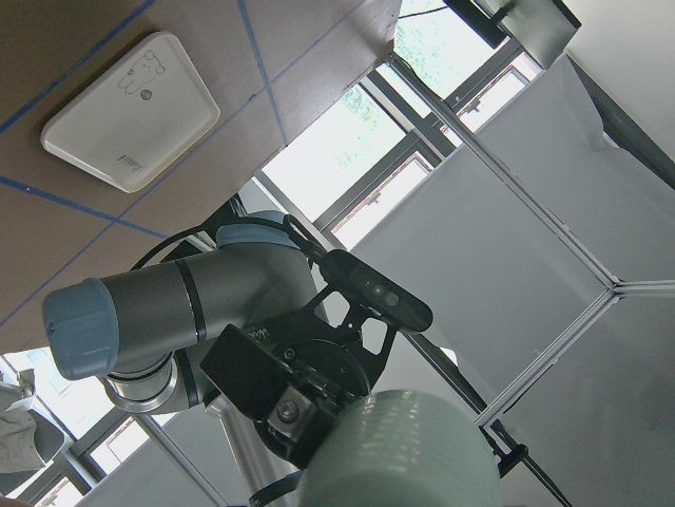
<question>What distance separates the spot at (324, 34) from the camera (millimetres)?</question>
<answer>973 mm.</answer>
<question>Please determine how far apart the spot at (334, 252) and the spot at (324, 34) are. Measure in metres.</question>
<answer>0.772 m.</answer>
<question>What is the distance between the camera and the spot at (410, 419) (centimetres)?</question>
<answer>15.4 cm.</answer>
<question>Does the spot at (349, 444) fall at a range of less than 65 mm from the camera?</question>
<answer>No.</answer>
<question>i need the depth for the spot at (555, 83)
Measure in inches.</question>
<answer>109.0 in.</answer>
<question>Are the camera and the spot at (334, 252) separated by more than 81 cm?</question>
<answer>No.</answer>
